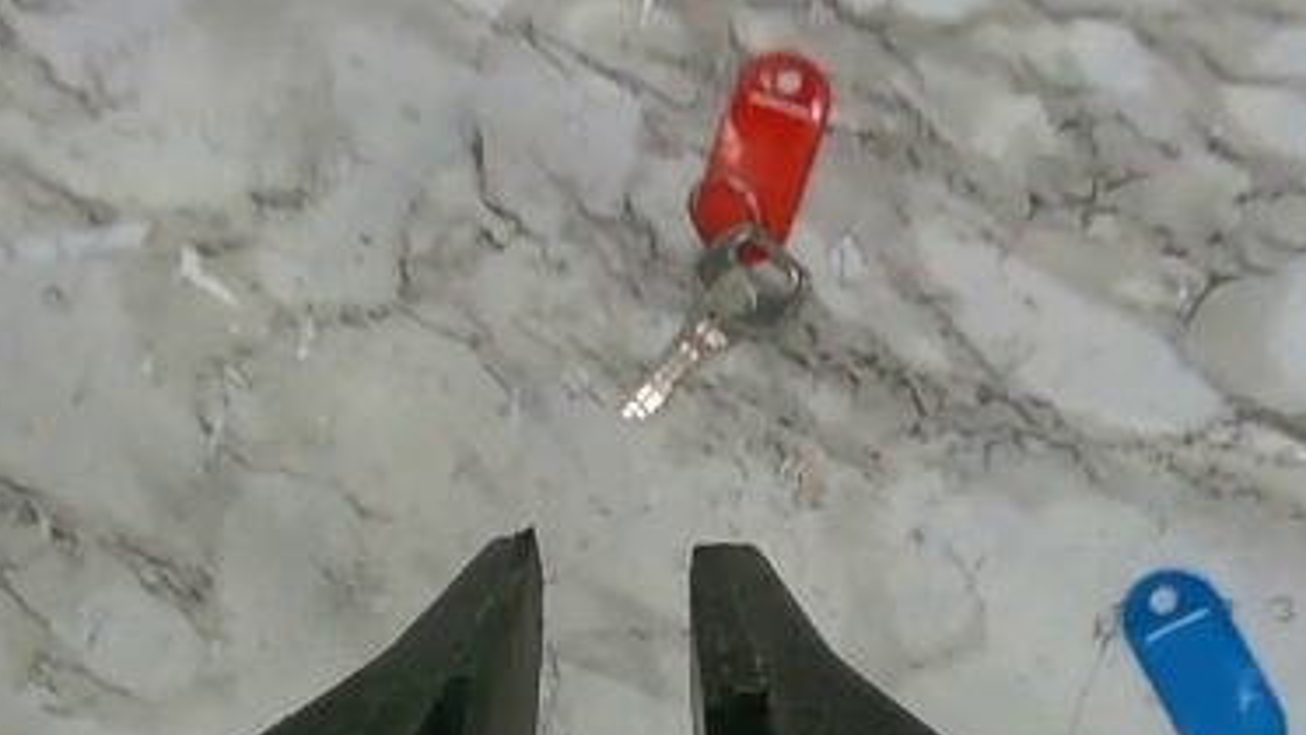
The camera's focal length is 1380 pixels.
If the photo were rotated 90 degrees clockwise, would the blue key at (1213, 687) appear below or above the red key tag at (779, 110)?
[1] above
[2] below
2
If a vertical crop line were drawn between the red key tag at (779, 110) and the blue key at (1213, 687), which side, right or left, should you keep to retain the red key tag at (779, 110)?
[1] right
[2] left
2
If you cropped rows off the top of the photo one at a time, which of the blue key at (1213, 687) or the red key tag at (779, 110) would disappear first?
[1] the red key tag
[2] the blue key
1
